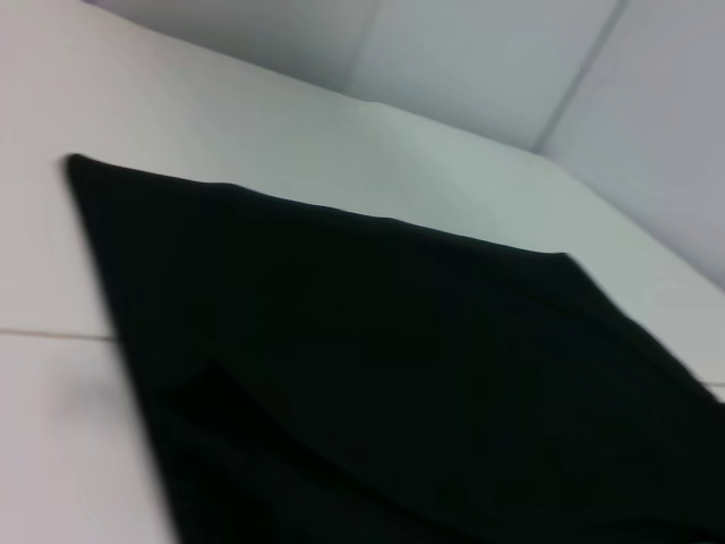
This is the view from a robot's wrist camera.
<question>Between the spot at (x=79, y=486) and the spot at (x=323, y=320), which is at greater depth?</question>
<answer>The spot at (x=323, y=320)</answer>
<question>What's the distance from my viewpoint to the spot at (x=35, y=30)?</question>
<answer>63.3 cm</answer>
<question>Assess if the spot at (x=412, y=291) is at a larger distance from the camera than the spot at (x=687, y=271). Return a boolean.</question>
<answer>False</answer>
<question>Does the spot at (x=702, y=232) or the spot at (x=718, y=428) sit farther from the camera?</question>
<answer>The spot at (x=702, y=232)</answer>
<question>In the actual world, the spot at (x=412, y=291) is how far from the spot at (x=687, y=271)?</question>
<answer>59.3 cm</answer>
